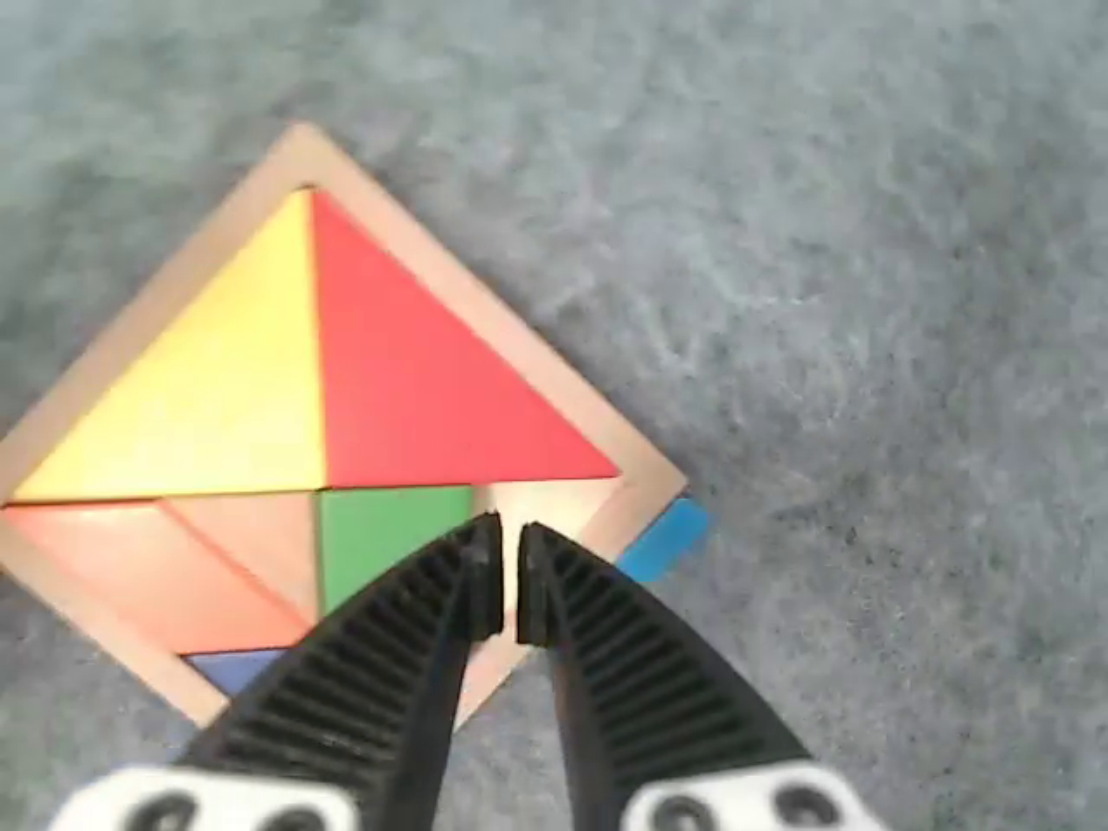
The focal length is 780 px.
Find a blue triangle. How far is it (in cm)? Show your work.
Pixel: (682, 523)
Edge pixels: (649, 526), (679, 556)
Apparent span = sqrt((679 - 649)^2 + (556 - 526)^2) = 42 px
Real span: about 1.1 cm
Distance from the camera = focal length * real span / apparent span = 780 * 1.1 / 42 = 20.4 cm
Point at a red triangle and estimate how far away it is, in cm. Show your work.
Pixel: (425, 407)
Edge pixels: (327, 483), (469, 329)
Apparent span = sqrt((469 - 327)^2 + (483 - 329)^2) = 209 px
Real span: about 4.8 cm
Distance from the camera = focal length * real span / apparent span = 780 * 4.8 / 209 = 17.9 cm
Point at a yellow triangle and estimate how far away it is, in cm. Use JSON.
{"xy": [213, 414], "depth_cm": 17.8}
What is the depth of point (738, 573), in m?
0.202
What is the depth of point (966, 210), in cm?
20.1
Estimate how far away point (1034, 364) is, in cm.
20.5
